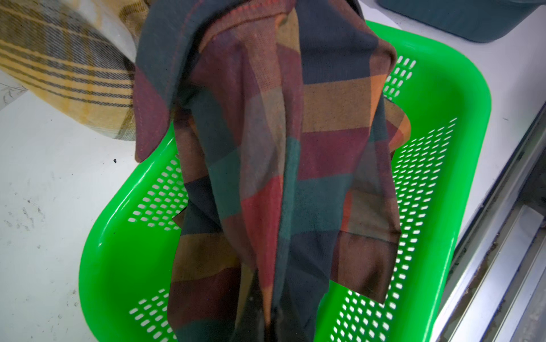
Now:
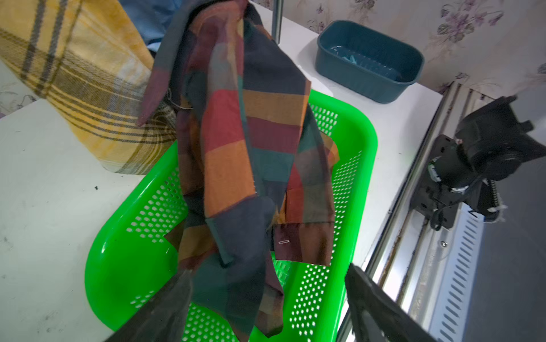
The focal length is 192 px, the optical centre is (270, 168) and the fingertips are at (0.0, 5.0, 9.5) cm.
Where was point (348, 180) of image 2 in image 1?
[428, 168]
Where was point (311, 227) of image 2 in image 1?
[360, 241]
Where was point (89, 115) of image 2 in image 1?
[24, 63]
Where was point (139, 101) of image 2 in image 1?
[103, 40]
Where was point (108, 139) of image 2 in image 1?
[76, 100]
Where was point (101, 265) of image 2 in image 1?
[98, 263]
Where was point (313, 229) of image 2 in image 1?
[363, 246]
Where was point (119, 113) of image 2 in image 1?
[75, 62]
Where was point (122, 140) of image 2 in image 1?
[99, 103]
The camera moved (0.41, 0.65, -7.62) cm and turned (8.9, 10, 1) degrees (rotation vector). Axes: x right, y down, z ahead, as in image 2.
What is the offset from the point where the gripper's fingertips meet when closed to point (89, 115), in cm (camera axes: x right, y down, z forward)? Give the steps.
In image 1: (24, 63)
Lens distortion: small
With the camera's turn undone = (24, 63) rotated by (-8.9, -10, -1) degrees = (-64, 80)
Shift in x = -64 - 89 = -153 px
Pixels from centre = -64 - 270 = -334 px
Depth = (focal length * move right - pixels from centre * move ahead) / shift = (192 * 0.41 - (-334) * (-7.62)) / (-153) = (78.72 - 2545.08) / (-153) = -2466.36 / (-153) = 16.1 cm
Right of the camera: about -15.2 cm
Down from the camera: about -4.2 cm
Offset = (right, down, depth) - fingertips = (-15.2, -4.2, 16.1) - (0.0, 5.0, 9.5) = (-15.2, -9.2, 6.6) cm
Between the fingers? no
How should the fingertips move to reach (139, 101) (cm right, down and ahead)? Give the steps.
In image 1: (103, 40)
Lens distortion: small
With the camera's turn undone = (103, 40) rotated by (-8.9, -10, -1) degrees = (52, 64)
Shift in x = 52 - 139 = -87 px
Pixels from centre = 52 - 270 = -218 px
Depth = (focal length * move right - pixels from centre * move ahead) / shift = (192 * 0.41 - (-218) * (-7.62)) / (-87) = (78.72 - 1661.16) / (-87) = -1582.44 / (-87) = 18.2 cm
Right of the camera: about -12.4 cm
Down from the camera: about -6.0 cm
Offset = (right, down, depth) - fingertips = (-12.4, -6.0, 18.2) - (0.0, 5.0, 9.5) = (-12.4, -11.0, 8.7) cm
Between the fingers? no
